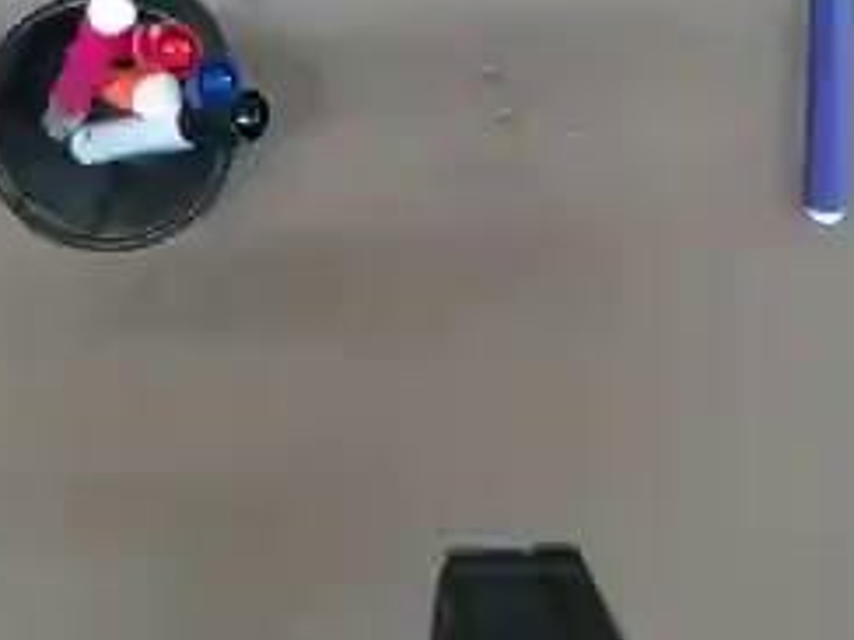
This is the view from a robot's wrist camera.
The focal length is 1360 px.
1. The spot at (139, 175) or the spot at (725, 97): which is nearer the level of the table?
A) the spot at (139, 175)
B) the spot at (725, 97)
B)
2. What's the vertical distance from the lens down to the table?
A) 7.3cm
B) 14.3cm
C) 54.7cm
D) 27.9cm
C)
